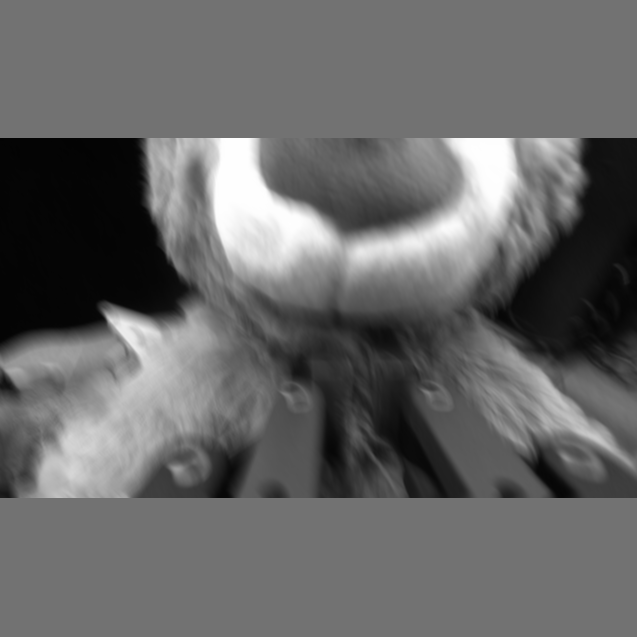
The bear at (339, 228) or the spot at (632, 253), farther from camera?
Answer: The spot at (632, 253), I'd say.
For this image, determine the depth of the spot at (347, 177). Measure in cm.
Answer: Depth: 7.6 cm.
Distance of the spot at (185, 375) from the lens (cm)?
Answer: 10.1 cm, roughly.
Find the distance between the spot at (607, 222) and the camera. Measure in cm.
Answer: 128.3 cm, roughly.
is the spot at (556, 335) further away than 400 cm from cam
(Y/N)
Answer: N
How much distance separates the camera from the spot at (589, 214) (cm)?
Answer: 131.9 cm or so.
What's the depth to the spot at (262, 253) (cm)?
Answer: Roughly 8.3 cm.
